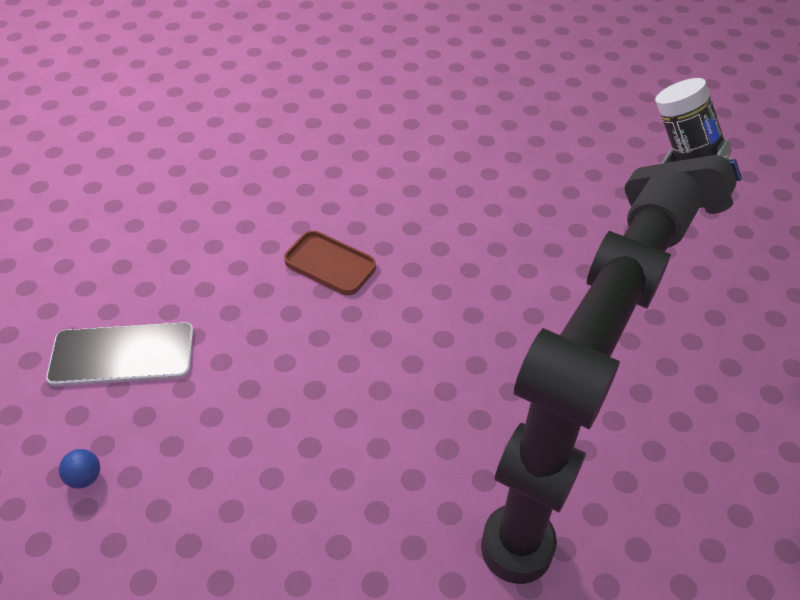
Question: What is the depth value of the bottle at (691, 124)? (in centimeters) Digits only.
Answer: 83

Question: If I'm looking through this camera, how far away is the ball at (79, 468)? (in centimeters) Digits only.
Answer: 82

Question: If you stretched a string from the phone at (121, 354) straight to the tray at (330, 262), how long would it be? (in centimeters) Digits only.
Answer: 28

Question: Does the spot at (636, 58) lie farther from the camera than the tray at (330, 262)? (yes/no)
Answer: Yes.

Question: The phone at (121, 354) or the spot at (598, 397): which one is farther away from the camera?
Answer: phone at (121, 354)

